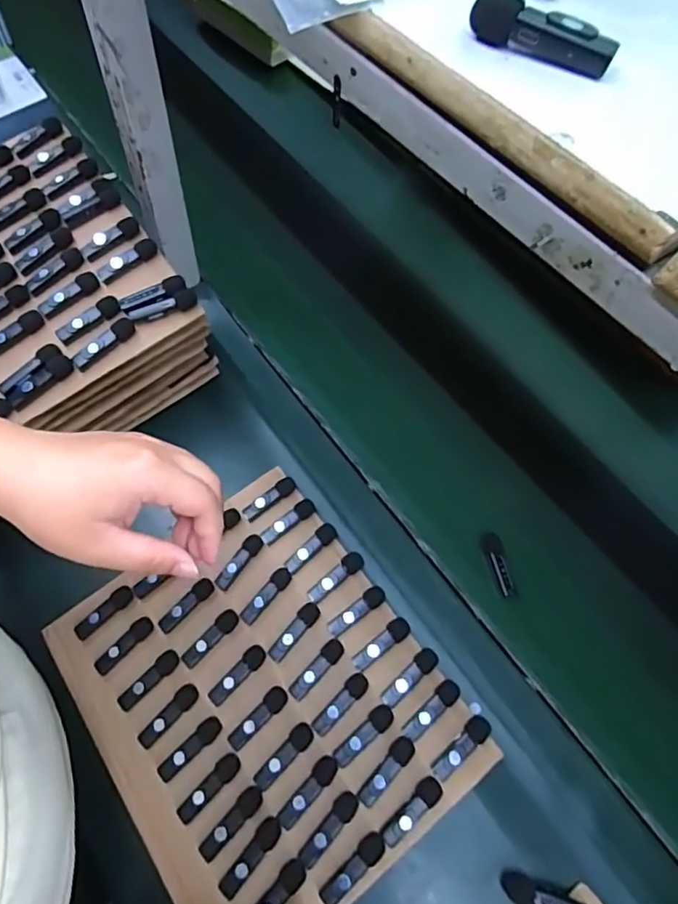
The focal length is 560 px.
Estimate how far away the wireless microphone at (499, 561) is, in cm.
59.4
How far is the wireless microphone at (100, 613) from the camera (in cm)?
57.1
